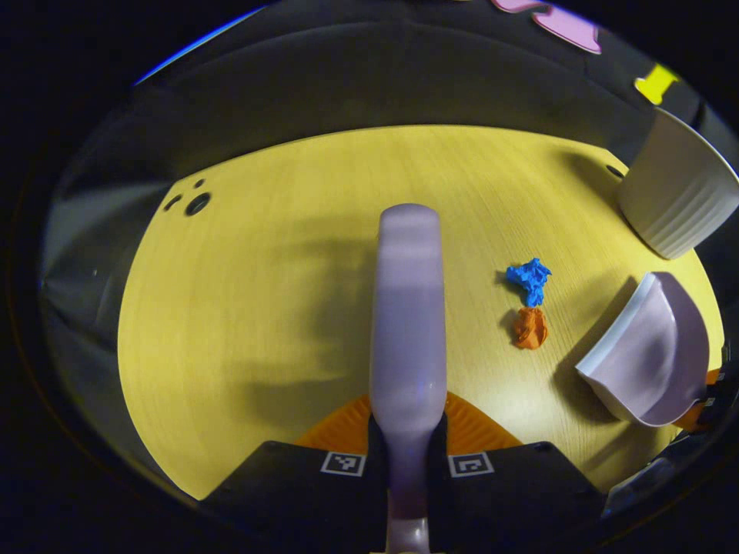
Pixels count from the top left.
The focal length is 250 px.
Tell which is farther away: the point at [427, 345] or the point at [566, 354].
The point at [566, 354]
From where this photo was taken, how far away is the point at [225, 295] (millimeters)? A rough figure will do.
Approximately 218mm
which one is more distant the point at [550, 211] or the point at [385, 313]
The point at [550, 211]
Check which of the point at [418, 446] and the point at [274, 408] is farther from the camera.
The point at [274, 408]
